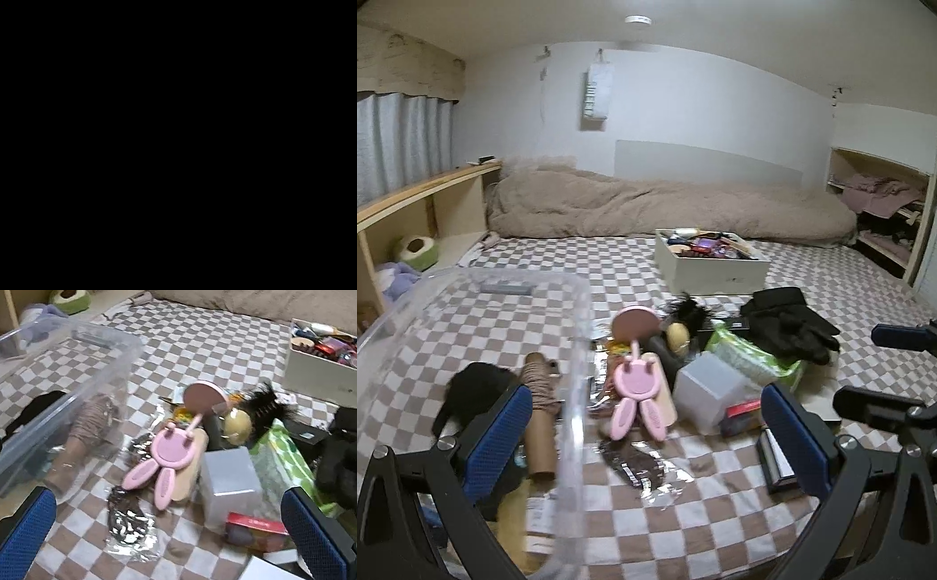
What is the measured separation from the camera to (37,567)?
323 millimetres

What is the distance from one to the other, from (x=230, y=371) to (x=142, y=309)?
519mm

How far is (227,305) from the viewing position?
3.294ft

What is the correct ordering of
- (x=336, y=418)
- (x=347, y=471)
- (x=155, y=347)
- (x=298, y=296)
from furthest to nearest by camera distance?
(x=298, y=296)
(x=155, y=347)
(x=336, y=418)
(x=347, y=471)

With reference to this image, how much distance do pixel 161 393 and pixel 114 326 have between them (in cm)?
41.6

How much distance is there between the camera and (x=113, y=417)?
0.469 m

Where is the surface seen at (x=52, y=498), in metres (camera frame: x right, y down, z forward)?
(-0.055, 0.029, 0.107)

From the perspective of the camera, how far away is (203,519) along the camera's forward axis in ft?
1.328

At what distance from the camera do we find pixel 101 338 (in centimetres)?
43.8

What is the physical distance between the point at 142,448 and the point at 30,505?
36.4 cm

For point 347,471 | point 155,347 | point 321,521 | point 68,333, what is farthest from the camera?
point 155,347

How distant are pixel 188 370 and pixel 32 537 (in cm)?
66.8

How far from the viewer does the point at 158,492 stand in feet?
1.338

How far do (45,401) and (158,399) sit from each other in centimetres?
26.4

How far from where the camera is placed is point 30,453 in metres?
0.264

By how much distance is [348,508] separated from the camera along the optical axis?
0.280 metres

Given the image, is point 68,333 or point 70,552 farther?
point 68,333

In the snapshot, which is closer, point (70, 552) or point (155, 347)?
point (70, 552)

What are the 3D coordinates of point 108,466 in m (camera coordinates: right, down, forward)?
(-0.128, 0.058, 0.474)

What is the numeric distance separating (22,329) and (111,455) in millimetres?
303

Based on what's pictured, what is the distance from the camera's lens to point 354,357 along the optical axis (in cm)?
58.8

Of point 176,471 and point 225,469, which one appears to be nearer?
point 225,469

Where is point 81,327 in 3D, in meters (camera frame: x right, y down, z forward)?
(-0.181, -0.197, 0.445)
